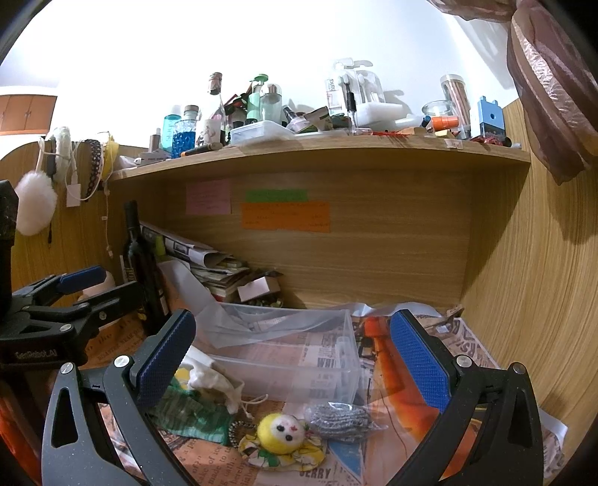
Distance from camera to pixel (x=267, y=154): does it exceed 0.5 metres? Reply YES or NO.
NO
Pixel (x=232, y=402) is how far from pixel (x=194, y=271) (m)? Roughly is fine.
0.30
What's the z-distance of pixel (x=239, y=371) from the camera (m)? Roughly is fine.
0.26
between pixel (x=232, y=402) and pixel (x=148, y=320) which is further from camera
pixel (x=148, y=320)
